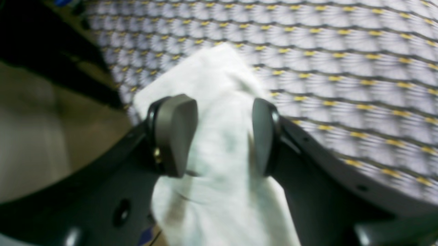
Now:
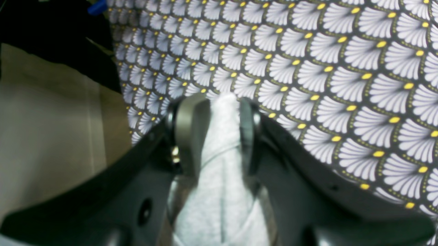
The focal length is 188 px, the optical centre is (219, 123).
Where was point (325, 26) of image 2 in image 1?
out of view
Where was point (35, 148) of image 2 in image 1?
out of view
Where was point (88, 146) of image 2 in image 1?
[48, 161]
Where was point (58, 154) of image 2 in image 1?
[12, 173]
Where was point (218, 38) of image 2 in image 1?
out of view
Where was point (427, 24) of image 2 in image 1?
out of view
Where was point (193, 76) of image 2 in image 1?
[173, 29]
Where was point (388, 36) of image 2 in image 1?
out of view
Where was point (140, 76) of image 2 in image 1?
[121, 38]
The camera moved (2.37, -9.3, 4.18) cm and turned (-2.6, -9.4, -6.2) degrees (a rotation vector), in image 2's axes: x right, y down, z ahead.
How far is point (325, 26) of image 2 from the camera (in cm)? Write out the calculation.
Match in image 1: out of view, so can't triangulate
Estimated depth ≈ 16.6 cm
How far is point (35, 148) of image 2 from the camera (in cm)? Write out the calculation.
Match in image 1: out of view, so can't triangulate
Estimated depth ≈ 118.4 cm
